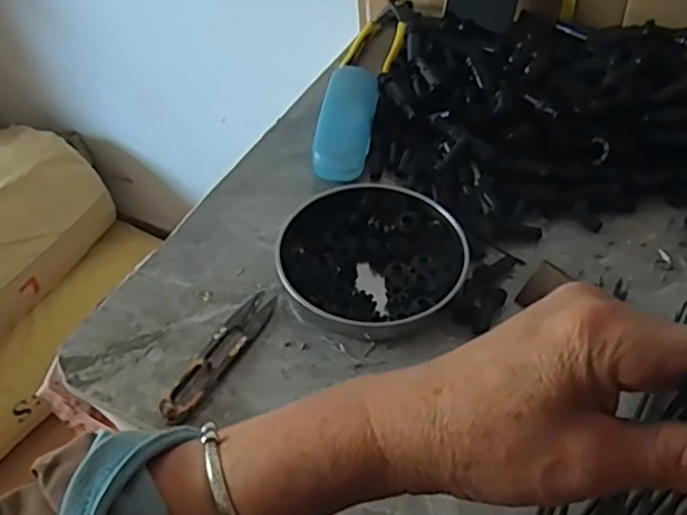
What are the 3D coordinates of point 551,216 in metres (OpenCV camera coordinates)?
(0.175, -0.034, 0.553)

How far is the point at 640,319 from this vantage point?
0.205m

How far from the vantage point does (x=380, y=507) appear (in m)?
0.387

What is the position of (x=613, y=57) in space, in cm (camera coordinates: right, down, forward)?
(26.4, -19.5, 64.2)

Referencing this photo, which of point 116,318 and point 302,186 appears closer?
point 116,318

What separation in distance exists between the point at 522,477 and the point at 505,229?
1.174ft

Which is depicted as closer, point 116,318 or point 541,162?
point 116,318

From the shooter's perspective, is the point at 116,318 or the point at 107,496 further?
the point at 116,318

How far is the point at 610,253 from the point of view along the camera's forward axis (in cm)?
52.9

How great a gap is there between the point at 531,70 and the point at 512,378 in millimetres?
492

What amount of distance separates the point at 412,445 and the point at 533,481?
0.039 meters

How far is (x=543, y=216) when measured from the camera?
55.3 cm

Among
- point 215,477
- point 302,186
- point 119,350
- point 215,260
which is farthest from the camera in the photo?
point 302,186

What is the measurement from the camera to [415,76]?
2.214ft

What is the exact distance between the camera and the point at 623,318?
0.673 ft

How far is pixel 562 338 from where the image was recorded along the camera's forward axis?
20.8cm

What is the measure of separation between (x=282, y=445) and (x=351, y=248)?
1.004ft

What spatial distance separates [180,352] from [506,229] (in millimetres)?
278

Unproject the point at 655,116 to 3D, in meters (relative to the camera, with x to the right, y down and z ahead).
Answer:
(0.279, -0.126, 0.588)

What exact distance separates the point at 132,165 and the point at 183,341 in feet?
3.567

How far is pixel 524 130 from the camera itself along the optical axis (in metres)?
0.589

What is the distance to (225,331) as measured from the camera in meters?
0.471

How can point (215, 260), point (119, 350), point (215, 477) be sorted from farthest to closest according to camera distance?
point (215, 260)
point (119, 350)
point (215, 477)
